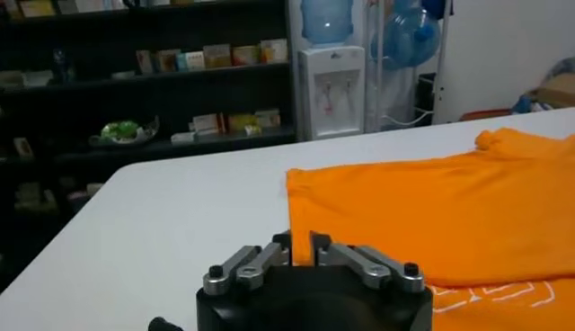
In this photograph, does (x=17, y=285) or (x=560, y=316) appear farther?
(x=17, y=285)

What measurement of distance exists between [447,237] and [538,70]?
2.335 m

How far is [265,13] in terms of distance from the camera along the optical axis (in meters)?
1.652

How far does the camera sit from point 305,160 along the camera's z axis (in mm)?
518

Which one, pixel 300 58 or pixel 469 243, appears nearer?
pixel 469 243

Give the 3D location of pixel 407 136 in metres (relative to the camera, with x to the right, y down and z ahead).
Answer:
(0.228, -0.062, 0.574)

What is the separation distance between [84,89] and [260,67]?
105.3 cm

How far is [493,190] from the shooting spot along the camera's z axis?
0.377 m

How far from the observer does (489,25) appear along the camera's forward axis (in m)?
1.800

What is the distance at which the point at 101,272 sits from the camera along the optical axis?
31.0cm

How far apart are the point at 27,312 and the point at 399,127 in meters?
1.802

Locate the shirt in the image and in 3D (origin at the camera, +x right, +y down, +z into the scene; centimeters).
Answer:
[431,216], at (16.4, 5.6, 34.1)

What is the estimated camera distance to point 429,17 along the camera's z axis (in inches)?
57.87

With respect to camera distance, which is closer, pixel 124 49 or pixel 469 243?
pixel 469 243

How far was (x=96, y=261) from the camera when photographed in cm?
32.9

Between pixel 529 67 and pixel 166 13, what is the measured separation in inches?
90.27

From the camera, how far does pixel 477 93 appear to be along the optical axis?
77.87 inches

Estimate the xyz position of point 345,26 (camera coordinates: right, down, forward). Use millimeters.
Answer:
(282, -722, 1501)
